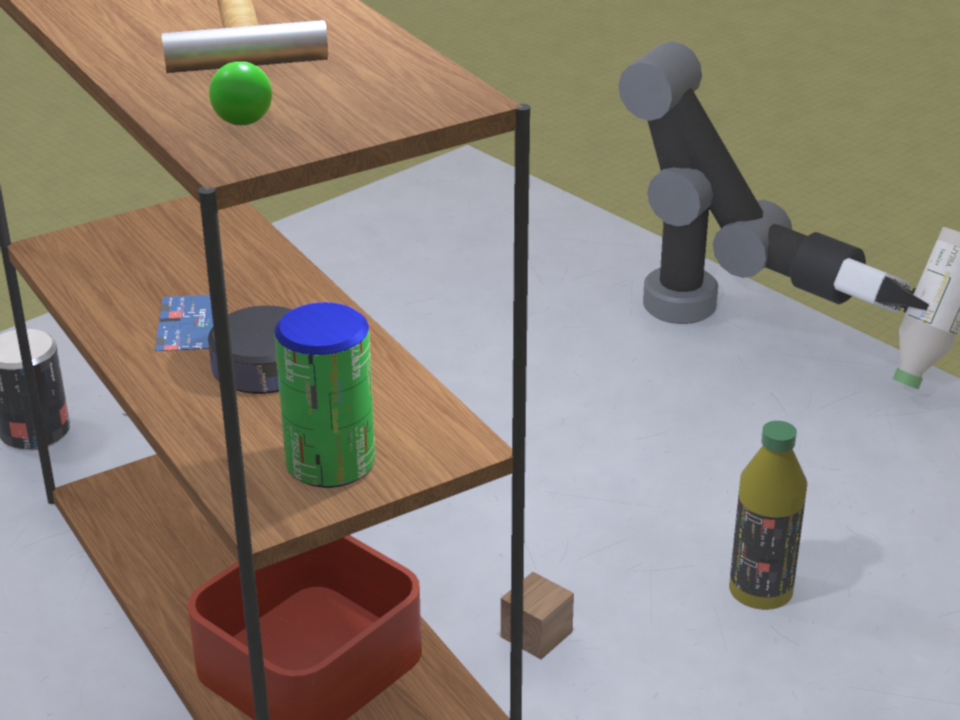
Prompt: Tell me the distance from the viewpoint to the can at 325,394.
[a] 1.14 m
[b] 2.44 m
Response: a

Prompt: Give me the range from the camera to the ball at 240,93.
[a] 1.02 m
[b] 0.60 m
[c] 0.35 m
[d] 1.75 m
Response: a

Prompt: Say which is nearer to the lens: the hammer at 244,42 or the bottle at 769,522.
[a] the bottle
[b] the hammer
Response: b

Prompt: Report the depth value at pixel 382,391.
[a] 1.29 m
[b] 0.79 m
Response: a

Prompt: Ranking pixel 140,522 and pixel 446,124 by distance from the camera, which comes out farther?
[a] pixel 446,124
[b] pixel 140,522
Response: b

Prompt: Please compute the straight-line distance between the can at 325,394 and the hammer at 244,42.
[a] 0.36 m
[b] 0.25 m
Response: b

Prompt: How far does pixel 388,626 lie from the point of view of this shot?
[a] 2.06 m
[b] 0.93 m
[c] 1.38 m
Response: c

